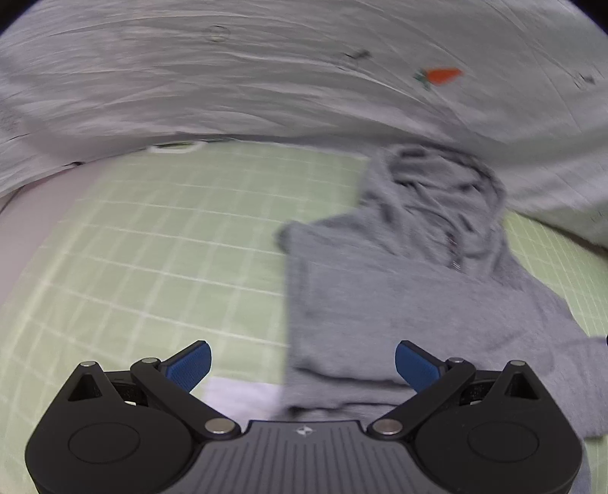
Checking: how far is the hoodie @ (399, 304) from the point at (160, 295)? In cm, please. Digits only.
21.2

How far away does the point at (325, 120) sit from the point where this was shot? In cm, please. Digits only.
38.1

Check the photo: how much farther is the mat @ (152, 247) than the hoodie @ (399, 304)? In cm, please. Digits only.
3.5

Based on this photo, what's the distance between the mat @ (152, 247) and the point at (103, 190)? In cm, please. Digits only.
16.8

